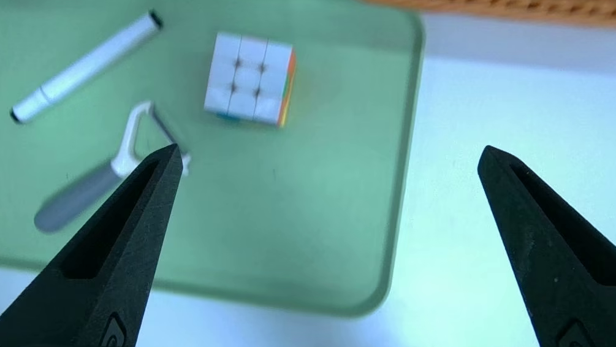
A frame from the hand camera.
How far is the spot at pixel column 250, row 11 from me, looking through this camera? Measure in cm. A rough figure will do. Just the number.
34
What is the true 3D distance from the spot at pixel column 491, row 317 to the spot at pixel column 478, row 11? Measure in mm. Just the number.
248
